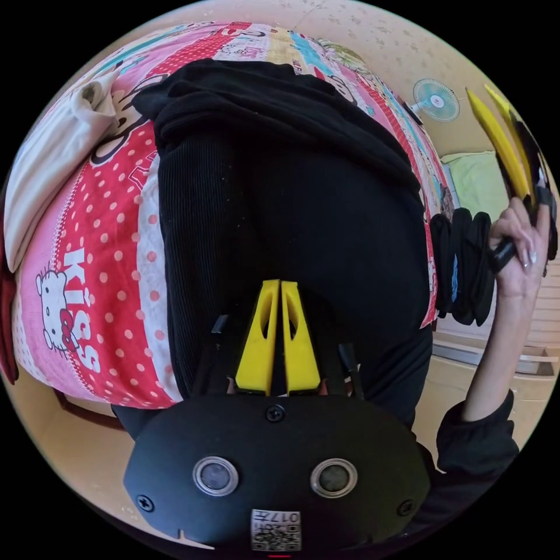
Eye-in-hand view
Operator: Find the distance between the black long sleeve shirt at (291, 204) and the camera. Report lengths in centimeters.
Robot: 16 cm or so.
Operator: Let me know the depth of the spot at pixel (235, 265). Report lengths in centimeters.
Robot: Depth: 12 cm.
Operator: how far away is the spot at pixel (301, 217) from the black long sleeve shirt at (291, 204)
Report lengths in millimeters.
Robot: 17 mm
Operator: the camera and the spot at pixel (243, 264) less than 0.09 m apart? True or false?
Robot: False.
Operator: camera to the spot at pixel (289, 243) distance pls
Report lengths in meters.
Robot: Close to 0.16 m.
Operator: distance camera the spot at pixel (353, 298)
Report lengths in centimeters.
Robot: It's 20 cm away.
